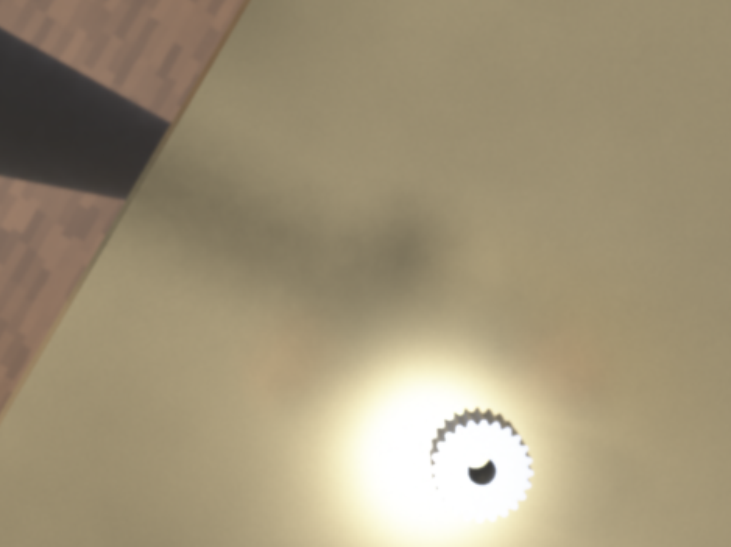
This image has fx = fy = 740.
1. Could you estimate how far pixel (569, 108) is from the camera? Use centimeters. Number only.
16
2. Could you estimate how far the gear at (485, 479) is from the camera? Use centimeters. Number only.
15
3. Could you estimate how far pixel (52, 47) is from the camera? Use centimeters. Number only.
80
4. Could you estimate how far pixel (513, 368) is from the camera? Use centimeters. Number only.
16
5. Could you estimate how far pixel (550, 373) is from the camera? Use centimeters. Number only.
16
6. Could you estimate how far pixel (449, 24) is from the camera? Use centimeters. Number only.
16
